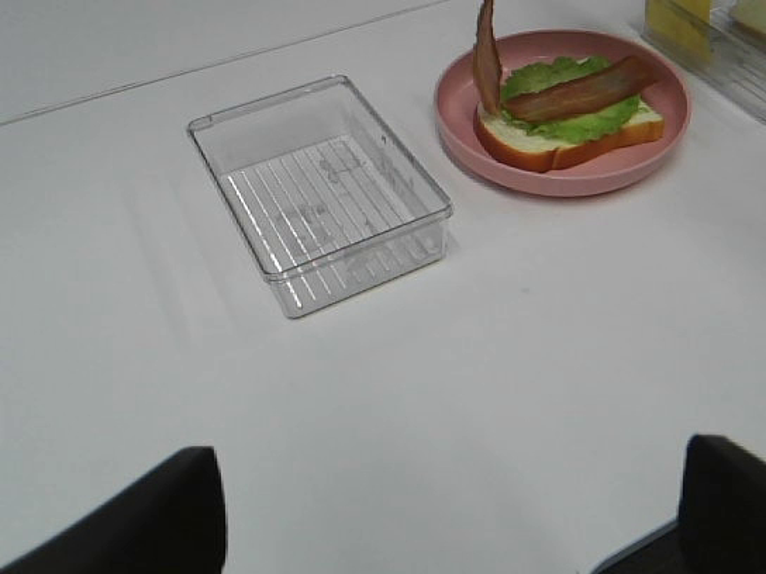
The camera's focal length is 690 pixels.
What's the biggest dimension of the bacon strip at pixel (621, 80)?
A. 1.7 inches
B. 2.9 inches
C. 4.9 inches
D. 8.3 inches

C

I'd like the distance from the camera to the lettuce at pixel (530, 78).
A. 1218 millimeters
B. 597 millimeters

B

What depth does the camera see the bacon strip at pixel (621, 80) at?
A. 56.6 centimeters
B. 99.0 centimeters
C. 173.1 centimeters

A

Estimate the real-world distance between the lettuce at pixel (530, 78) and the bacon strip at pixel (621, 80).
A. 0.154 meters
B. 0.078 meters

B

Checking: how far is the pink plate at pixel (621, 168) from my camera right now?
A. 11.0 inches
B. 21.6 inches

B

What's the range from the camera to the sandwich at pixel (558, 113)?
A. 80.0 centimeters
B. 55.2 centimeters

B

